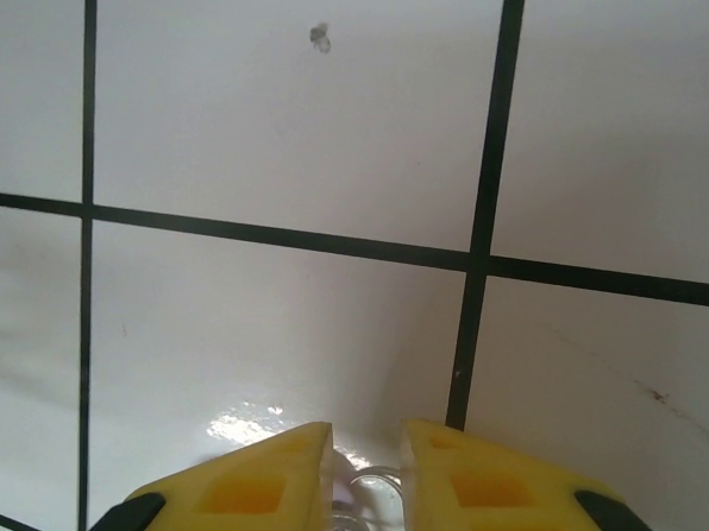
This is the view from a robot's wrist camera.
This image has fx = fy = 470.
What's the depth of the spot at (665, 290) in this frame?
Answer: roughly 0.08 meters
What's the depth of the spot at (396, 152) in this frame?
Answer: roughly 0.10 meters
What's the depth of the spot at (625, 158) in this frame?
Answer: roughly 0.08 meters
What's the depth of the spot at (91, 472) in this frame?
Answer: roughly 0.13 meters
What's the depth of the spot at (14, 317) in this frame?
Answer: roughly 0.13 meters
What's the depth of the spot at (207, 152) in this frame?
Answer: roughly 0.11 meters
